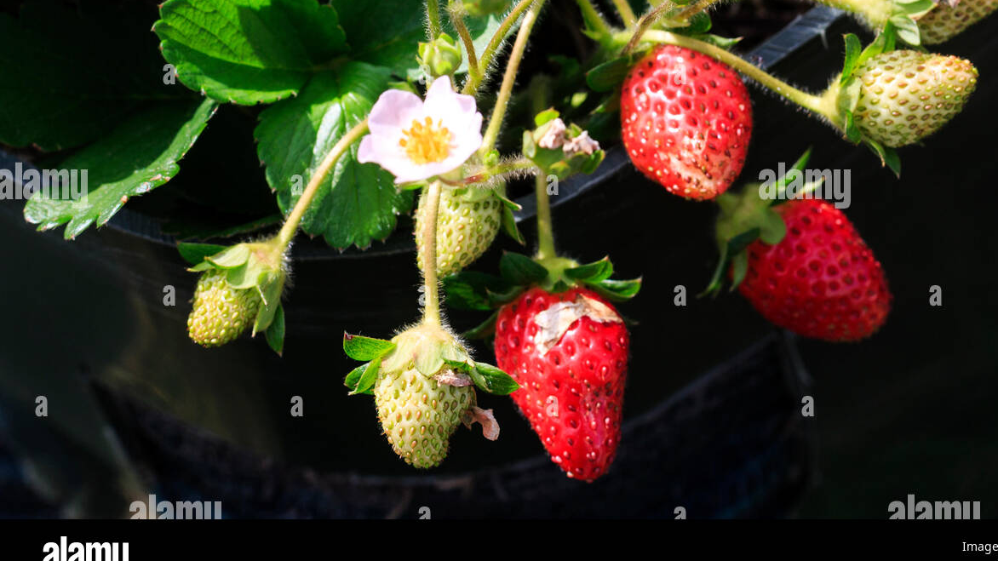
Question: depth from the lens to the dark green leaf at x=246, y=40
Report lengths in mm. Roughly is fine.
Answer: 373

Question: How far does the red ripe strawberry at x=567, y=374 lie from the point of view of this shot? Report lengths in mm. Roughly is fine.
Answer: 344

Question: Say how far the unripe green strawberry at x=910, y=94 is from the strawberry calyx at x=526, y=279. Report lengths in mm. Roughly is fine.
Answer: 81

